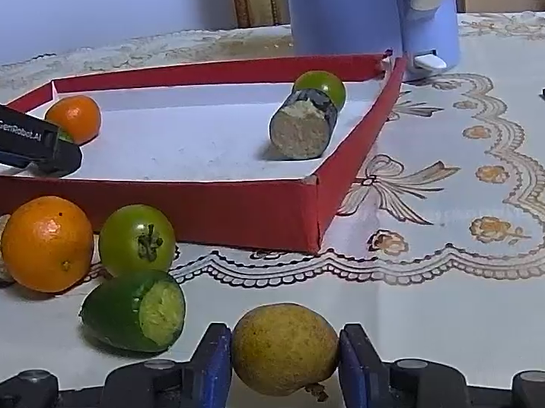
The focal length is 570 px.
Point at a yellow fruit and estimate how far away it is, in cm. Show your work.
Position in the image: (284, 358)
Edge pixels: (280, 397), (289, 303)
Span in pixels = √((289 − 280)² + (397 − 303)²) = 94 px
Actual span ≈ 2.3 cm
Distance = focal length × actual span ÷ span in pixels = 570 × 2.3 ÷ 94 = 13.9 cm
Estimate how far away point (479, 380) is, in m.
0.17
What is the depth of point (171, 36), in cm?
76.9
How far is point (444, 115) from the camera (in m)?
0.37
